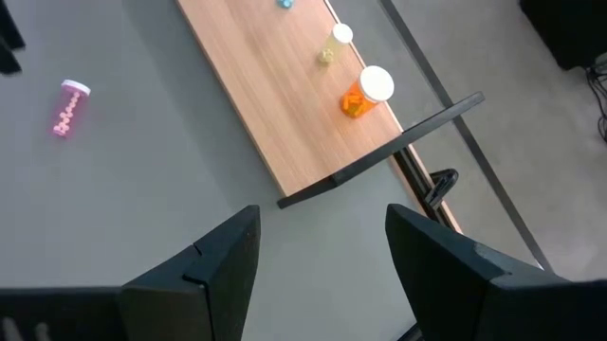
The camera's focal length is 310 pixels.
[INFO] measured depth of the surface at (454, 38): 1.761 meters.
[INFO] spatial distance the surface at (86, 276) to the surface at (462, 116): 1.745 meters.
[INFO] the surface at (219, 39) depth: 0.388 meters.
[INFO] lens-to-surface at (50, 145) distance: 0.345 meters.
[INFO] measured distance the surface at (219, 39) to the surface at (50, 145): 0.230 meters.
